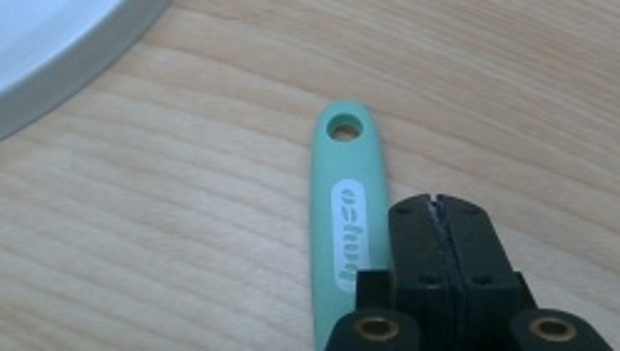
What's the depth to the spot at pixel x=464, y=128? 12.8 centimeters
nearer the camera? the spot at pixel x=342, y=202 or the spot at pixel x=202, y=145 The spot at pixel x=342, y=202
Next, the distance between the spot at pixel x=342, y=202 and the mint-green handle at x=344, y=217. 0.3 centimeters
